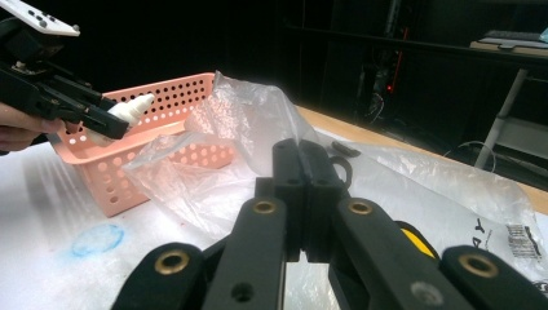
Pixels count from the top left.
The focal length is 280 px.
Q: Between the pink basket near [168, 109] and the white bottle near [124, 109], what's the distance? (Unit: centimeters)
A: 22.7cm.
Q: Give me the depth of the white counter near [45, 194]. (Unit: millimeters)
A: 361mm.
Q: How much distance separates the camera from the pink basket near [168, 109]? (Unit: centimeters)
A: 53.1cm.
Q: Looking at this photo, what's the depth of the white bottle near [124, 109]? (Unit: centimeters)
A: 30.9cm.
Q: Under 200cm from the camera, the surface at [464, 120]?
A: Yes.
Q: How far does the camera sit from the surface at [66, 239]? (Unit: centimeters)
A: 29.6cm.
